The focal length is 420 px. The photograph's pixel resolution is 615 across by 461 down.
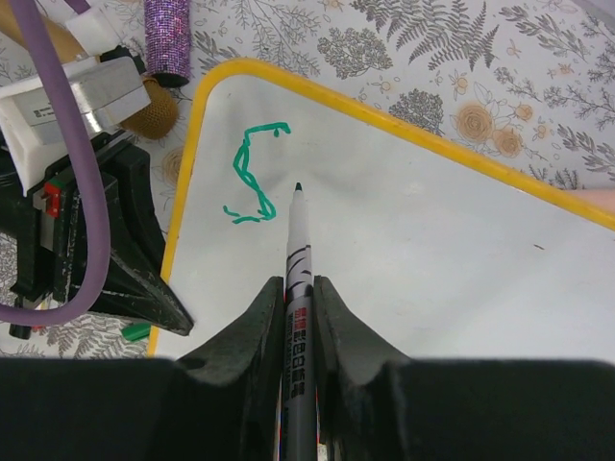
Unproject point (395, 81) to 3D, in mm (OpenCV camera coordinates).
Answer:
(87, -148, 413)

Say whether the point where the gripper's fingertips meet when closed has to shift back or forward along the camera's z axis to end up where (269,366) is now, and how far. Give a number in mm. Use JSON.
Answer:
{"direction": "back", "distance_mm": 69}

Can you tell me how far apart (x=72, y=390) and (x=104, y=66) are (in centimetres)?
18.5

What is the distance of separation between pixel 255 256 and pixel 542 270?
0.154m

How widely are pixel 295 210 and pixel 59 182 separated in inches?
4.64

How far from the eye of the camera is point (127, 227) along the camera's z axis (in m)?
0.246

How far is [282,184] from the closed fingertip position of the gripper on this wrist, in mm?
78

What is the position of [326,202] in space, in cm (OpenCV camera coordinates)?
(0.9, -1.5, 21.4)

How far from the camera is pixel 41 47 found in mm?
121

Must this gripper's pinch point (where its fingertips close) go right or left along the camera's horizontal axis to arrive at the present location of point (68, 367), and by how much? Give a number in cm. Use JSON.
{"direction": "left", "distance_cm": 1.6}

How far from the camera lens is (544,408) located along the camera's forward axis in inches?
1.24

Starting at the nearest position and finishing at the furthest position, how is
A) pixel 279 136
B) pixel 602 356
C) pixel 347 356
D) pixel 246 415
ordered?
pixel 246 415, pixel 347 356, pixel 279 136, pixel 602 356

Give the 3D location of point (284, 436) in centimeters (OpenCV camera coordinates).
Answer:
(-0.5, 4.5, 9.0)

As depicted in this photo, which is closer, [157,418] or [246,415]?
[157,418]

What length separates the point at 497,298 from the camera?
226 mm

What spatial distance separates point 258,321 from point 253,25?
1.210 ft

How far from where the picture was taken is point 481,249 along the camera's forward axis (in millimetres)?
212

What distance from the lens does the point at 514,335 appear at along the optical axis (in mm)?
238

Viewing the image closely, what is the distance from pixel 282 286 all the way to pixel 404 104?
1.083 feet

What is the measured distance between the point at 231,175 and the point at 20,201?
10.6 cm

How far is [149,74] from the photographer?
13.75 inches

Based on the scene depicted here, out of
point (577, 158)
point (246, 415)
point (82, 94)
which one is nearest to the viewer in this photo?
point (246, 415)

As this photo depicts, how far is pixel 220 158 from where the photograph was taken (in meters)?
0.211

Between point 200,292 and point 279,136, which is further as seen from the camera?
point 200,292

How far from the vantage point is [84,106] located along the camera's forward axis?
171mm

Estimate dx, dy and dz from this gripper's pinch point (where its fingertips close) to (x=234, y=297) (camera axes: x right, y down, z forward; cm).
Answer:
(-4.4, 2.3, 11.7)

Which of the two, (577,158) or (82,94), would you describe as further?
(577,158)
